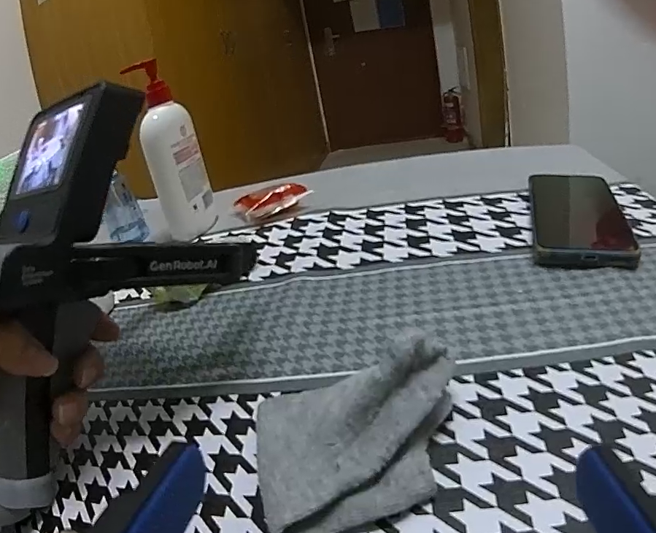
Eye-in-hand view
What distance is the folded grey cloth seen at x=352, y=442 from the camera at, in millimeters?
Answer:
Close to 170 millimeters.
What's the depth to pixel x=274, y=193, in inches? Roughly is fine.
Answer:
Approximately 18 inches.
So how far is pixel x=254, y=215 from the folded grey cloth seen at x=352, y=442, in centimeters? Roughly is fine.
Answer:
Just about 31 centimeters.
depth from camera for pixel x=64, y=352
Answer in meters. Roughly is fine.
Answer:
Maybe 0.19 meters.
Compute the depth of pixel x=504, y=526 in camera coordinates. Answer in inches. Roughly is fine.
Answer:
5 inches from the camera.
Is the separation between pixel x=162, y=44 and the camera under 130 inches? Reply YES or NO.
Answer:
YES.
